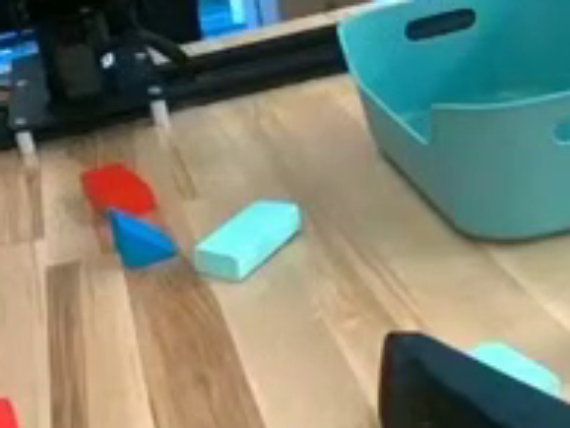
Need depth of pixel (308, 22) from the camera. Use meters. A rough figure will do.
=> 0.92 metres
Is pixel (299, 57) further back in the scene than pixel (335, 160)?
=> yep
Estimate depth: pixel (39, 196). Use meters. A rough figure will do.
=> 0.65 metres
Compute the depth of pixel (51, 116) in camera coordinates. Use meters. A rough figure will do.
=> 0.73 metres
